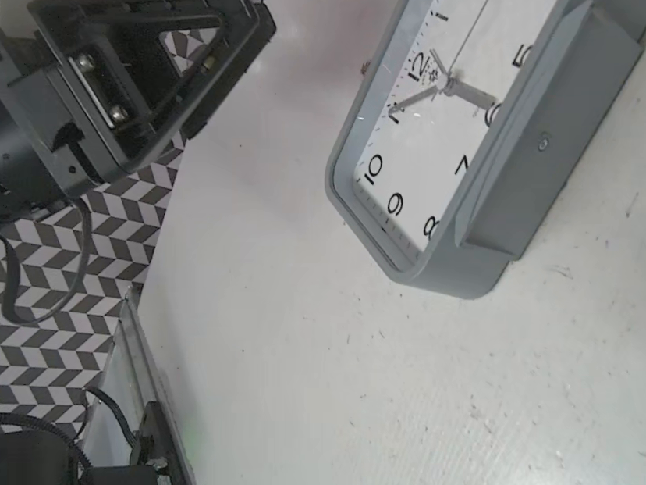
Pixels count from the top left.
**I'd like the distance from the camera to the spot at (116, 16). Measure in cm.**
20.9

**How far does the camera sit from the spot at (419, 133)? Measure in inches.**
8.3

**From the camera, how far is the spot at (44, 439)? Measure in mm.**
377

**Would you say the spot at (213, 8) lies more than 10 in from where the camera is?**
no

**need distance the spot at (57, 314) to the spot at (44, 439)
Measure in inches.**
10.4

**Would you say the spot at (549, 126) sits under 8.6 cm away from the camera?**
no

